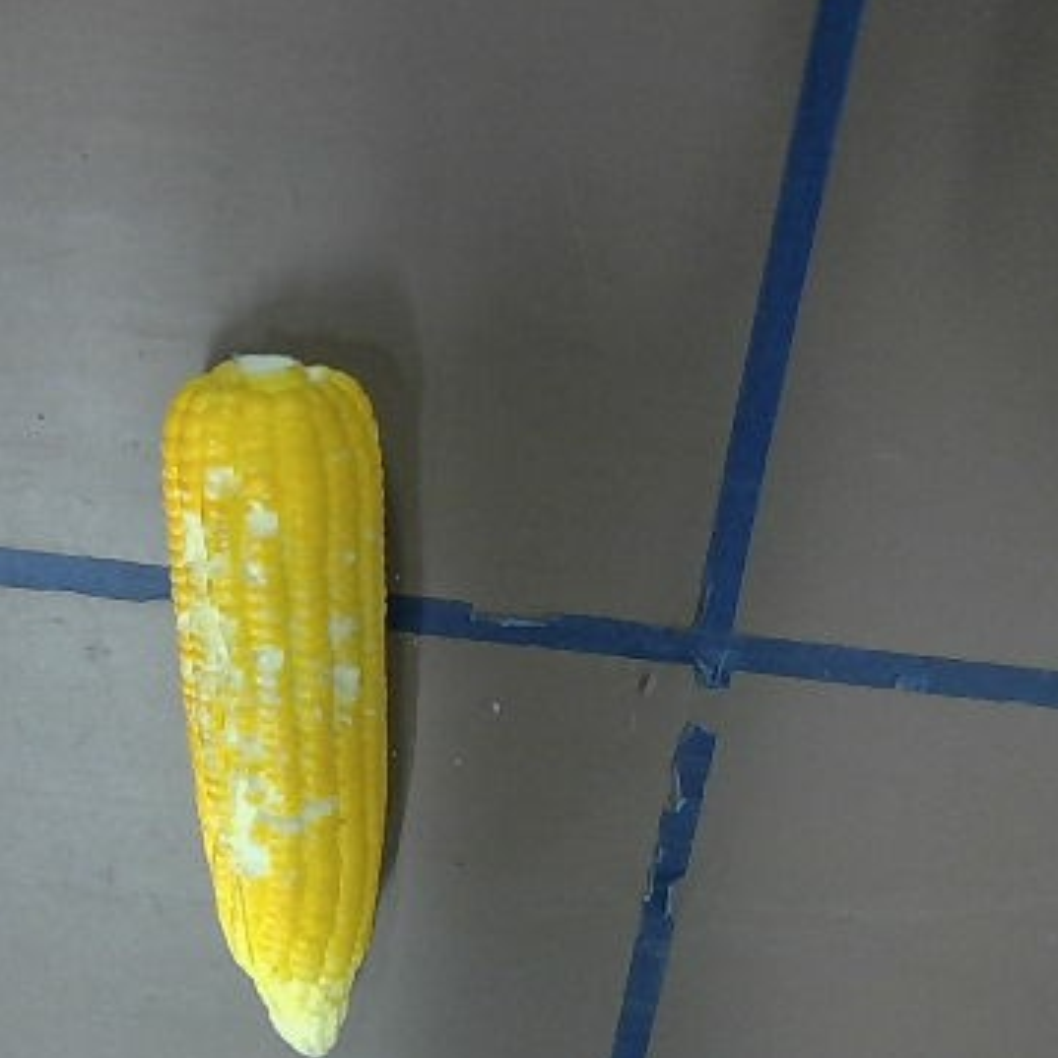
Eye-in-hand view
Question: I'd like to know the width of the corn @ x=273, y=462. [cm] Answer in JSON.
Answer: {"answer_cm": 5}

